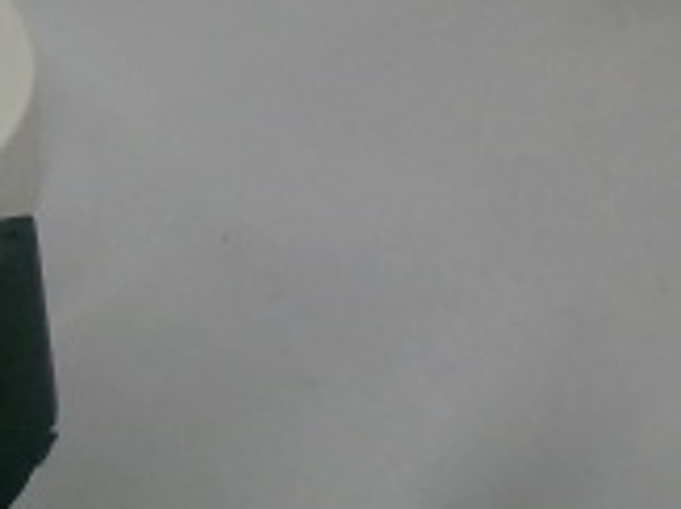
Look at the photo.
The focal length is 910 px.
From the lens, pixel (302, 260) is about 7.8 inches away.
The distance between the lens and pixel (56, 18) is 9.2 inches.
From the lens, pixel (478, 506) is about 6.7 inches away.
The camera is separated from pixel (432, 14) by 10.7 inches.
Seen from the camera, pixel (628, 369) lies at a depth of 7.8 inches.
